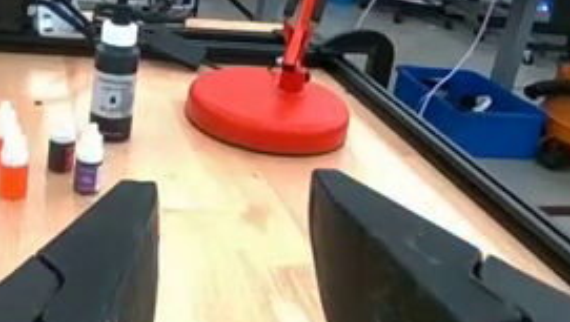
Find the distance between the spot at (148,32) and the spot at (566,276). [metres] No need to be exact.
It's about 0.47 m.
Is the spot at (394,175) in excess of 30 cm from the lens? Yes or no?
yes
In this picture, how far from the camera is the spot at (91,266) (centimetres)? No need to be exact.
Approximately 7 cm.
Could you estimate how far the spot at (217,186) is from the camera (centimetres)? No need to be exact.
Its depth is about 50 cm.
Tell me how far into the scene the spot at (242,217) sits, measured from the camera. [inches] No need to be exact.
18 in or so.
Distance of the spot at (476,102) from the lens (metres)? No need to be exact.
Looks like 3.17 m.
